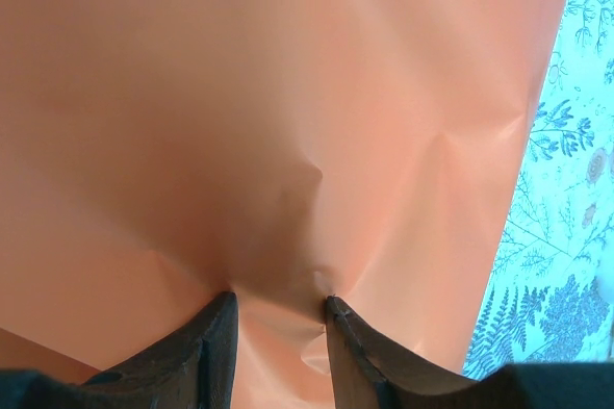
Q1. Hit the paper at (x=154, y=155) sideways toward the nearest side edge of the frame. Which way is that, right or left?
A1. left

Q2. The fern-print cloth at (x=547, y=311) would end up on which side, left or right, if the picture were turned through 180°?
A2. left

